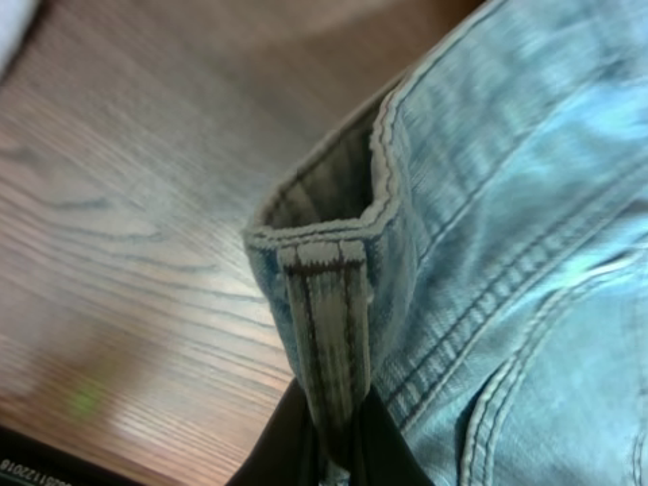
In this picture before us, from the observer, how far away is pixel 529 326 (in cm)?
21.3

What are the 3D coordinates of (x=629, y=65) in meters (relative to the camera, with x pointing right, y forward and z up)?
(0.120, 0.165, 0.069)

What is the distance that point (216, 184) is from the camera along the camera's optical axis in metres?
0.209

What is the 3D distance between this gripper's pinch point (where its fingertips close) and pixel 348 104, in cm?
13.1

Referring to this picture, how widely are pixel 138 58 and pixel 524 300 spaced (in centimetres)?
20.3

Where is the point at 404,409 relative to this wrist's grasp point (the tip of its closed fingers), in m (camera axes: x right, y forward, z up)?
(0.035, 0.109, -0.044)

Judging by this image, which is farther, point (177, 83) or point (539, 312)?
point (539, 312)

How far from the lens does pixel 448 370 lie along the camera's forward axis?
207 millimetres

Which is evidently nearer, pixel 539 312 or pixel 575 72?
pixel 575 72

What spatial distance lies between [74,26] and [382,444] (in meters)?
0.195

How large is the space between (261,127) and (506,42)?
4.08 inches

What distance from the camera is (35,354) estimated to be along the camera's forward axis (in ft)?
0.885

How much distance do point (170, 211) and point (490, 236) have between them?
0.496 ft

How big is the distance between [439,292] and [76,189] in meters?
0.178

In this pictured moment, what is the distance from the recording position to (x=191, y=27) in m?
0.176

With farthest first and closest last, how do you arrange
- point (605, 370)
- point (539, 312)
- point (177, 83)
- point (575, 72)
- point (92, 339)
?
1. point (92, 339)
2. point (605, 370)
3. point (539, 312)
4. point (177, 83)
5. point (575, 72)

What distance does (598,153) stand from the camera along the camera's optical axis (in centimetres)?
18.1

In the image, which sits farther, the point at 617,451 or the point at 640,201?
the point at 617,451

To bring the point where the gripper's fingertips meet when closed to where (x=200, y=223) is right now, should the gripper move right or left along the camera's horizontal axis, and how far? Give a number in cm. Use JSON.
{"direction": "left", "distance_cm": 6.4}

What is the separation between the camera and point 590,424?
24.1 centimetres

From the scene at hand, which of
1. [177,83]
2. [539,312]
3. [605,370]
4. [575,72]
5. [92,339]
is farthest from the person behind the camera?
[92,339]

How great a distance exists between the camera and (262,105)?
190 mm

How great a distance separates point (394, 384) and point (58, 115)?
7.58 inches

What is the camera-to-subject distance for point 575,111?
173 millimetres

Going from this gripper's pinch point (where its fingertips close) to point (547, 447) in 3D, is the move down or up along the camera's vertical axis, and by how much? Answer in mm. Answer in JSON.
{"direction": "down", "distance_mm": 78}

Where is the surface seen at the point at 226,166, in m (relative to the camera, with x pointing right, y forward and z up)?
(-0.045, 0.204, 0.035)

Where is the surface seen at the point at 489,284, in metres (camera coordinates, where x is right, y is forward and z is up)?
(0.077, 0.200, -0.019)
